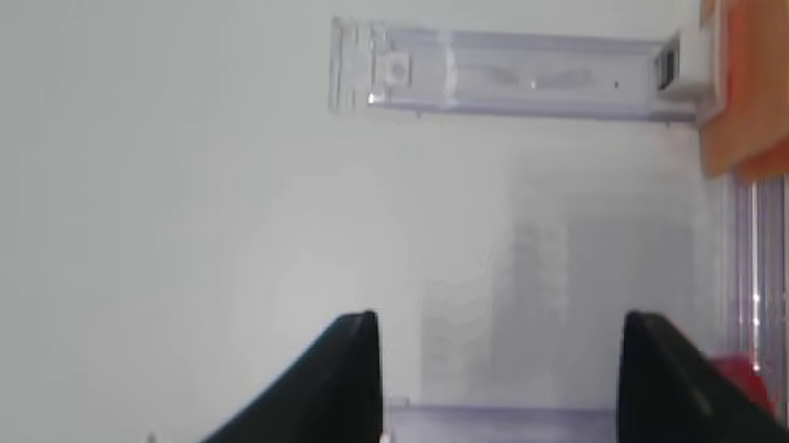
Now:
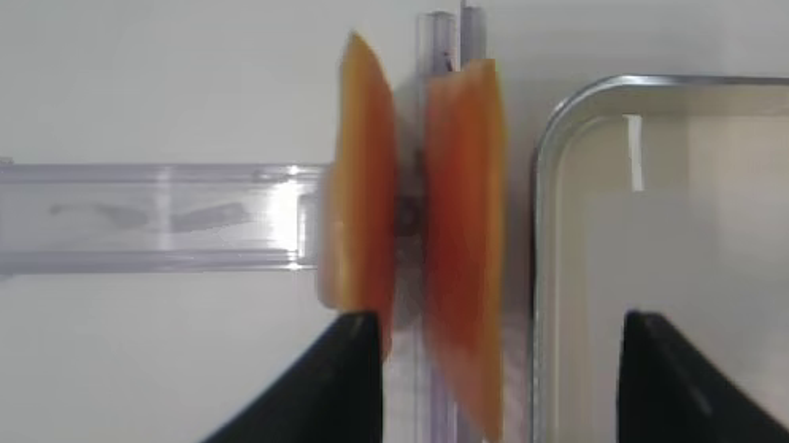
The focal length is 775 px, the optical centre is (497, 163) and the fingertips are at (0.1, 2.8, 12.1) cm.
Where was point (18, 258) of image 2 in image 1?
[427, 99]
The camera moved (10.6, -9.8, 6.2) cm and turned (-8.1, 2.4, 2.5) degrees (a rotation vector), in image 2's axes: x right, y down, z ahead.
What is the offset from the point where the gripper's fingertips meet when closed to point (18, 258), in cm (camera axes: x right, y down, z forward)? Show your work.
Match in image 1: (427, 99)
Lens distortion: small
Without the rotation = (427, 99) rotated by (8.1, -2.4, -2.5) degrees = (387, -10)
Parallax in x = 387 − 18 = 369 px
Pixels from centre = 387 − 497 = -110 px
Depth = (focal length × move right − pixels from centre × move ahead) ÷ parallax = (775 × 10.6 − (-110) × 6.2) ÷ 369 = (8215 − (-682)) ÷ 369 = 8897 ÷ 369 = 24.1 cm
Right of the camera ≈ -14.7 cm
Down from the camera ≈ 2.9 cm
Offset = (right, down, depth) − fingertips = (-14.7, 2.9, 24.1) − (0.1, 2.8, 12.1) = (-14.8, 0.1, 12.0) cm
Is that point where the fingertips would close? no
